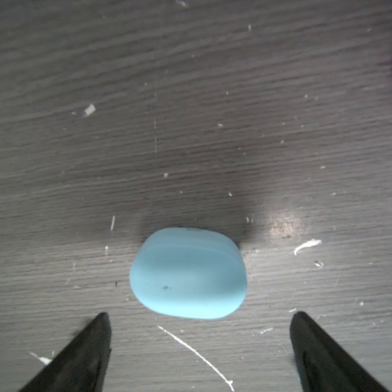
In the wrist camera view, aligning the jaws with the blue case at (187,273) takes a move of 0.9 centimetres to the left and 1.2 centimetres up.
